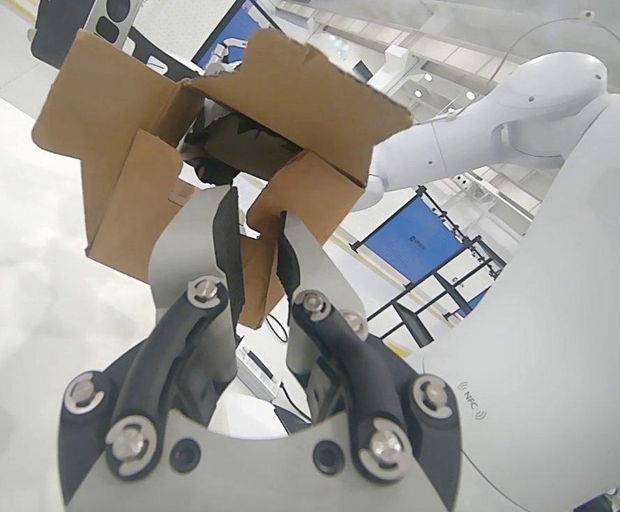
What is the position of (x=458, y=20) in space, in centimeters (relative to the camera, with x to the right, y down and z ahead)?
(213.0, -332.3, 463.4)

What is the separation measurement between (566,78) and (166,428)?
535 millimetres

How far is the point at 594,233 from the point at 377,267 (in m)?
4.52

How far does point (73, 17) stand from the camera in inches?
5.66

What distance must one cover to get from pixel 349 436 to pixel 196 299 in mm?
46

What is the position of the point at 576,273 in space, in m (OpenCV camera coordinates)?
(0.236, 0.015, 0.325)

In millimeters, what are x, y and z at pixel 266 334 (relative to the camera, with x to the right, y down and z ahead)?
(-221, 393, 1720)

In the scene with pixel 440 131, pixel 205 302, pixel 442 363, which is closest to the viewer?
pixel 205 302

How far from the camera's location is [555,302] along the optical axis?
34.1cm

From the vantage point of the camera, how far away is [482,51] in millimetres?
4703

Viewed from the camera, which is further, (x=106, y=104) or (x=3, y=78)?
(x=3, y=78)

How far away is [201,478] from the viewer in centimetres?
5.7

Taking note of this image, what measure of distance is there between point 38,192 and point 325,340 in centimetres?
47.0

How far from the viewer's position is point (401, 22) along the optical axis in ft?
17.54

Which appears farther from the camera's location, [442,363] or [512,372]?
[442,363]

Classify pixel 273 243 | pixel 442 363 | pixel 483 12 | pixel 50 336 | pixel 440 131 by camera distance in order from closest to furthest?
pixel 273 243, pixel 50 336, pixel 442 363, pixel 440 131, pixel 483 12

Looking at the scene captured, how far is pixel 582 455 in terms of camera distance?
0.33 meters

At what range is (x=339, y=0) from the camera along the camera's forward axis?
556.9 centimetres

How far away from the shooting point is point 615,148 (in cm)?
29.9

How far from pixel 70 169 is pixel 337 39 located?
20.465ft

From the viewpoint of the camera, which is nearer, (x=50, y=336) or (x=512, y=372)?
(x=50, y=336)

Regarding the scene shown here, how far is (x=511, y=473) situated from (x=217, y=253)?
0.40 meters

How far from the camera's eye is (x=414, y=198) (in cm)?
427.5
